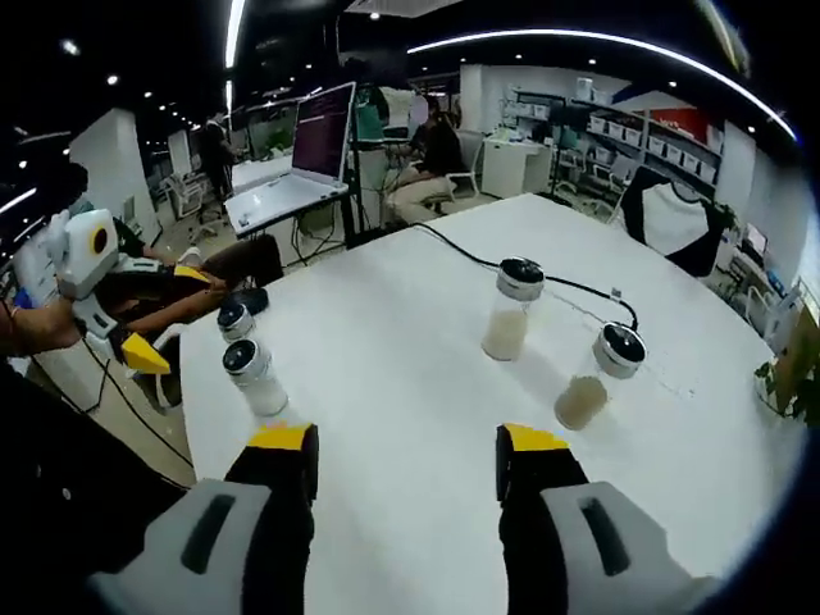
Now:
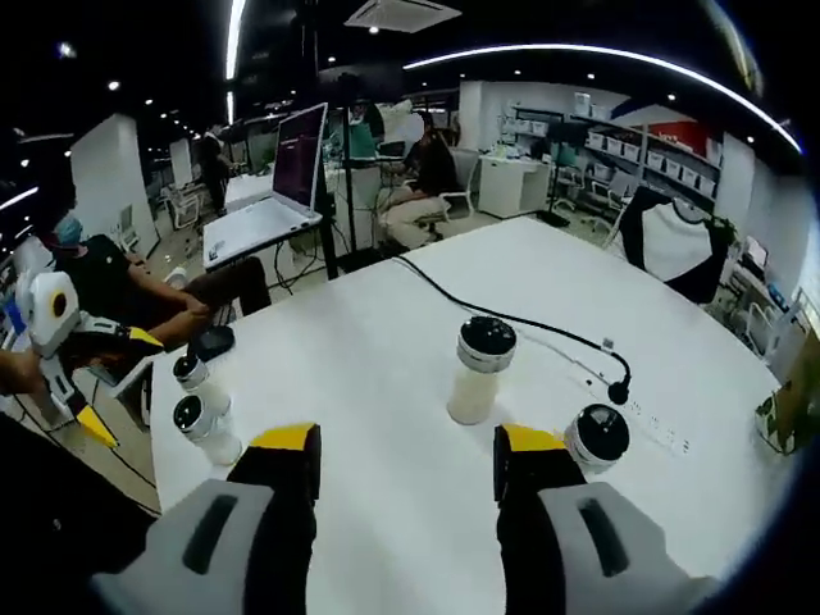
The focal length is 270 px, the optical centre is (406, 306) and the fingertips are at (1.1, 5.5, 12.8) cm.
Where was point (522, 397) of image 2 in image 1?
[546, 340]
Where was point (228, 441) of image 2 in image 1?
[275, 389]
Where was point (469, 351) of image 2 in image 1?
[507, 279]
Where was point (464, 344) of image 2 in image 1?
[503, 274]
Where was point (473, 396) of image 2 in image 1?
[506, 333]
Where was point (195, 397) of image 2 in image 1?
[247, 341]
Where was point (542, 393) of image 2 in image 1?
[561, 338]
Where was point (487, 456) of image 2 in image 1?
[521, 391]
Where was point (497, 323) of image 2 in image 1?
[527, 262]
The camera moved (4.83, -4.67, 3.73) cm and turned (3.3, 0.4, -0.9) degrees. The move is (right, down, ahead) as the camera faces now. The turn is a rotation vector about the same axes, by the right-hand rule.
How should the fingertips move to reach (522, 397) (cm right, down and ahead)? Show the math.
Same point in image 1: (546, 340)
Lens distortion: too large to triangulate
Estimated depth ≈ 31.7 cm
Right of the camera ≈ 15.2 cm
Down from the camera ≈ 11.9 cm
From the fingertips = (right, down, depth) - fingertips = (15.2, 11.9, 31.7) - (1.1, 5.5, 12.8) = (14.1, 6.4, 18.9) cm
Between the fingers? no
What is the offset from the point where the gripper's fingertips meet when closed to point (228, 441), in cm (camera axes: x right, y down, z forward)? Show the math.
Same point in image 1: (275, 389)
Lens distortion: too large to triangulate
Estimated depth ≈ 23.0 cm
Right of the camera ≈ -20.2 cm
Down from the camera ≈ 15.3 cm
From the fingertips = (right, down, depth) - fingertips = (-20.2, 15.3, 23.0) - (1.1, 5.5, 12.8) = (-21.3, 9.8, 10.2) cm
Between the fingers? no
